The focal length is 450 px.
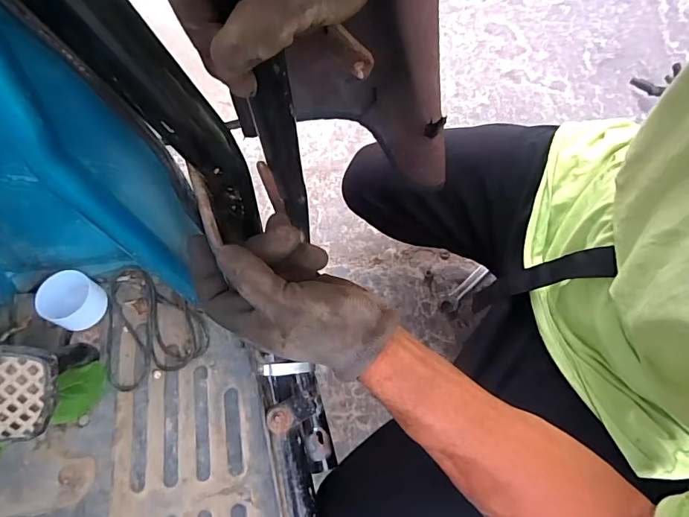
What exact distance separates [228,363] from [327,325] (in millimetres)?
240

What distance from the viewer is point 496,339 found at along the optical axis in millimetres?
515

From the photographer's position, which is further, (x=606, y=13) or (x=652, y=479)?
(x=606, y=13)

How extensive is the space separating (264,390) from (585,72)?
1.026 m

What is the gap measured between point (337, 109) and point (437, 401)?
36.5cm

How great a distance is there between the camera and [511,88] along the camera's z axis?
3.316 feet

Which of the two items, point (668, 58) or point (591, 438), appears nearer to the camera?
point (591, 438)

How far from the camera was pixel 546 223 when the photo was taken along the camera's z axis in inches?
20.80

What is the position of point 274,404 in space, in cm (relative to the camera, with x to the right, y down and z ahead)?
(-7.4, 15.5, 47.4)

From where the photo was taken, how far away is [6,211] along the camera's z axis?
436 mm

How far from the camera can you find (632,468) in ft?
1.311

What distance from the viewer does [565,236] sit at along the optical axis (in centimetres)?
50.0

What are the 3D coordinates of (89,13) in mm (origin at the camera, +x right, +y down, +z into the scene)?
(-117, -113, 206)

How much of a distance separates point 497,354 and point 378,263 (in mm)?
364

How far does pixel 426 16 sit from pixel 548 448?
13.68 inches

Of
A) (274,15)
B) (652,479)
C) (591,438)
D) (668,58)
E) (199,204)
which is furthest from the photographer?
(668,58)

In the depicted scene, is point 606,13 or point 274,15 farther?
point 606,13

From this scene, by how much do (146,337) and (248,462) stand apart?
18.0 cm

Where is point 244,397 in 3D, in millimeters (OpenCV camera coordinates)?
(-105, 146, 470)

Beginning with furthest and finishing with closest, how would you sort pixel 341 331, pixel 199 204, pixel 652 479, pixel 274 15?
pixel 652 479 → pixel 199 204 → pixel 341 331 → pixel 274 15

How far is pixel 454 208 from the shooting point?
0.575m

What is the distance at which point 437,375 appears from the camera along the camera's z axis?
0.315m

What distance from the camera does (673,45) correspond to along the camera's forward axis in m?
1.080
